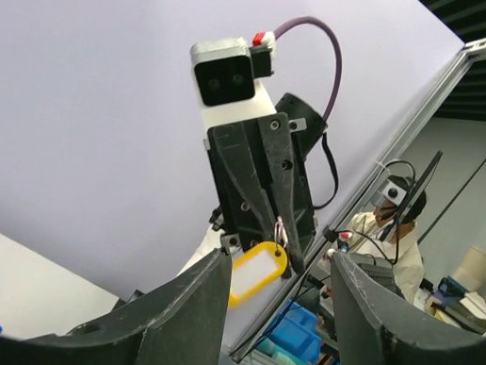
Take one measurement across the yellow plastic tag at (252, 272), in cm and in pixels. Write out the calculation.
Real size ≈ 2.2 cm
Edges: (241, 255), (263, 287)
Size in the image = sqrt((263 - 241)^2 + (287 - 255)^2) = 39 px
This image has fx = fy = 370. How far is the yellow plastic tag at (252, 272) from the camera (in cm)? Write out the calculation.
Depth = focal length * real size / size in the image = 370 * 2.2 / 39 = 20.9 cm
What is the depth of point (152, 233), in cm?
85.5
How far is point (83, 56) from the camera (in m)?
0.740
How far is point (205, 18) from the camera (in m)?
0.752
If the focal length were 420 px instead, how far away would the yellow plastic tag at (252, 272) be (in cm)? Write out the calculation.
Depth = focal length * real size / size in the image = 420 * 2.2 / 39 = 23.7 cm
